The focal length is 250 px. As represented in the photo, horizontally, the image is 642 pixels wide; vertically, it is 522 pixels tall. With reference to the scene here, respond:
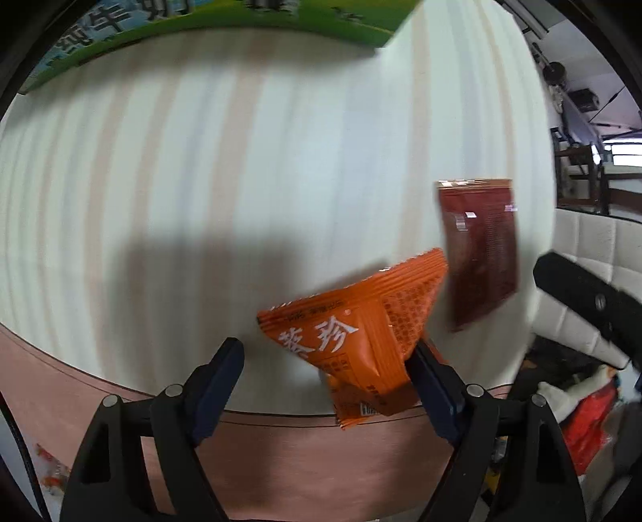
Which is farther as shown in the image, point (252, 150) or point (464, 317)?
point (464, 317)

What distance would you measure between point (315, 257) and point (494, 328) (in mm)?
142

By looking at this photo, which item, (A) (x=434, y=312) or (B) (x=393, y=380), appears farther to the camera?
(A) (x=434, y=312)

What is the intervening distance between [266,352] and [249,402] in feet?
0.137

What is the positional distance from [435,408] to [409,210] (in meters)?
0.097

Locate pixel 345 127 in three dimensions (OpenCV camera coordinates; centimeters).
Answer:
(1.3, -7.3, 11.1)

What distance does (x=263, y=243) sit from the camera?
119 mm

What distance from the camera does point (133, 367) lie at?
121 mm

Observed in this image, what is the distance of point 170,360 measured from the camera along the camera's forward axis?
0.124 meters

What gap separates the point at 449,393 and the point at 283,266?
0.309 feet

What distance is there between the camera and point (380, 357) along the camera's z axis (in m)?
0.097

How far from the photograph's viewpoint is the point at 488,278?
135mm

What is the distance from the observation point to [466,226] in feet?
0.411

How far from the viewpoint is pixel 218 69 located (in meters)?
0.093

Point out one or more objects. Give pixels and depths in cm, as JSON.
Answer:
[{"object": "orange snack packet", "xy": [353, 345], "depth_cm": 9.7}, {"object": "striped worktop", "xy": [201, 181], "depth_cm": 10.8}]

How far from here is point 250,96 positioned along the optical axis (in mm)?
101

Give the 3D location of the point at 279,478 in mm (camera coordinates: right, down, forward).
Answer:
(-36, 184, 158)
